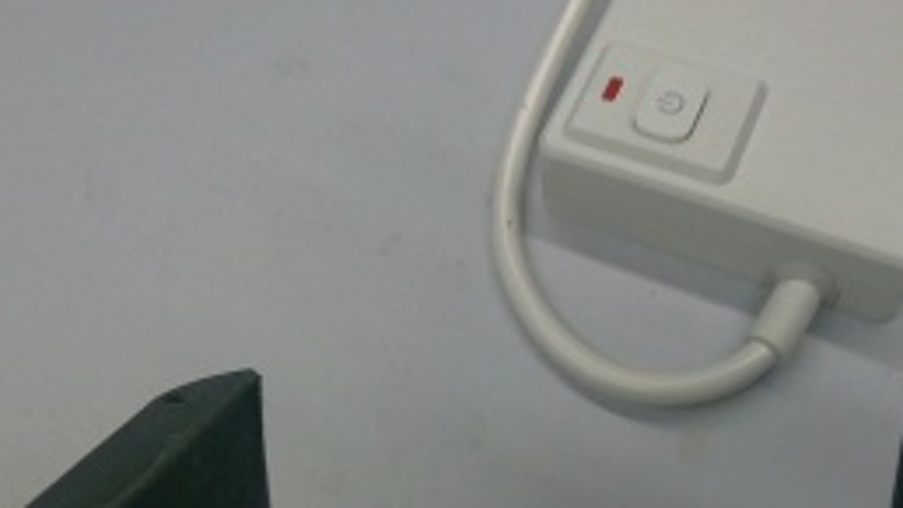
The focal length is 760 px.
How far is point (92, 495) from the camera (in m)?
0.067
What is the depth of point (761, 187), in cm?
15.9
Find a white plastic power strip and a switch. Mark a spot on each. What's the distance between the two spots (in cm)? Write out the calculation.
White plastic power strip: pixel (754, 134), depth ≈ 16.3 cm
Switch: pixel (673, 103), depth ≈ 16.6 cm
Offset across the image ≈ 1.8 cm
Depth offset = 16.6 − 16.3 = 0.3 cm
Straight-line distance = √(offset across the image² + depth offset²) = √(1.8² + 0.3²) = 1.8 cm
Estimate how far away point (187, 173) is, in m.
0.209
